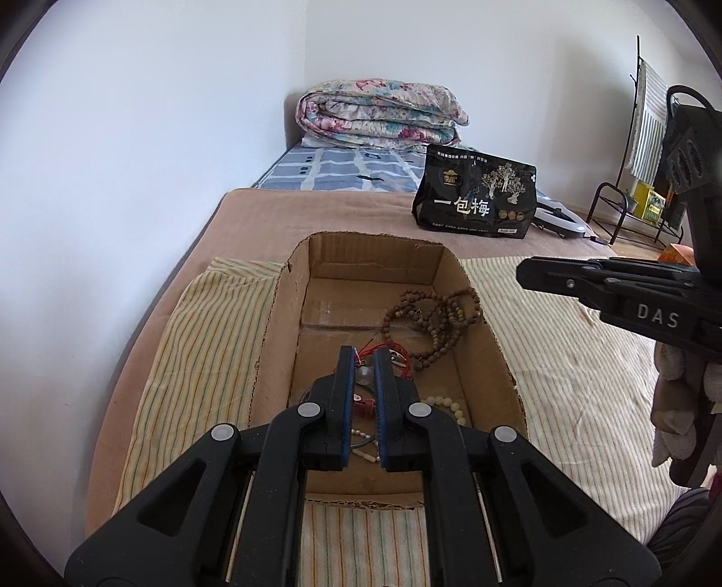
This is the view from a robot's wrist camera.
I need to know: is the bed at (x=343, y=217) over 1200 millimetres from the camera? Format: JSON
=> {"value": false}
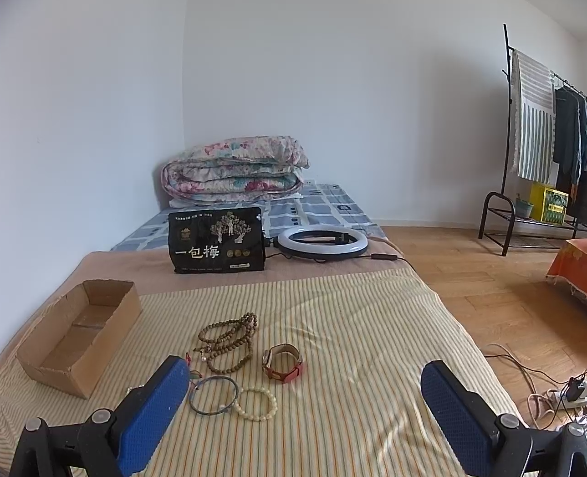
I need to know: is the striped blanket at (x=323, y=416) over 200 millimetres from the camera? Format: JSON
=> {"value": true}
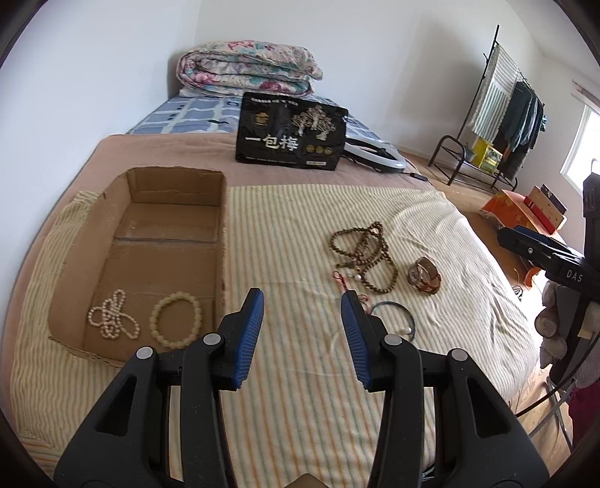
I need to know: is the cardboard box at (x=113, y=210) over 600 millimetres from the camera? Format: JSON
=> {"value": false}
